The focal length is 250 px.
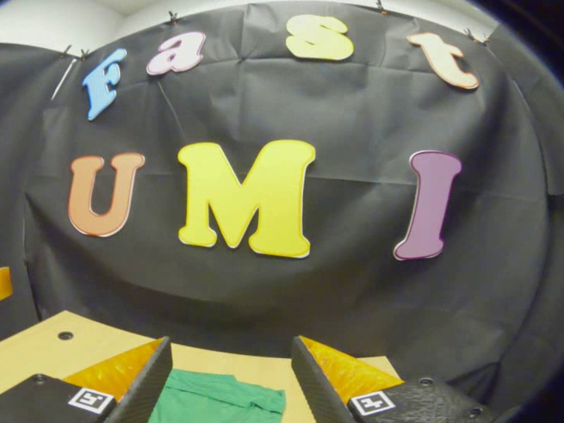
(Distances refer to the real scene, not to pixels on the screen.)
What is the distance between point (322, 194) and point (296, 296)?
0.294 metres

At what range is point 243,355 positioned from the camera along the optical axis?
581mm

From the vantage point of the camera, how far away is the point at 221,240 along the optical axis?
2.001ft

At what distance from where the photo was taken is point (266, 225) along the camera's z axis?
0.594 metres

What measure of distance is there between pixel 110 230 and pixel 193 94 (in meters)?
0.537

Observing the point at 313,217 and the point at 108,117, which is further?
the point at 108,117

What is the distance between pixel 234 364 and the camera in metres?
0.529

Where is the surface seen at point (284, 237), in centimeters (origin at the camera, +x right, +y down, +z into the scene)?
(0.7, 7.0, 59.1)

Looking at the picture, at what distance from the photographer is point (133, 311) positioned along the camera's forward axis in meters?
0.620

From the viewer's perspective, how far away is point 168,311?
61.4 centimetres

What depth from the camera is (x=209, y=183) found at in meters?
0.611

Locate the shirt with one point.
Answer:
(217, 410)

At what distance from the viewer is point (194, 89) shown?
631mm

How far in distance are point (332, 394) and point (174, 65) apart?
94.2 cm

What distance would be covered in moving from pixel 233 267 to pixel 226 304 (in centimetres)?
11.9

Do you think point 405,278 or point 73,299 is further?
point 73,299

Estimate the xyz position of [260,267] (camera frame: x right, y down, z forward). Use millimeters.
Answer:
(-50, 157, 600)

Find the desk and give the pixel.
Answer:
(31, 352)
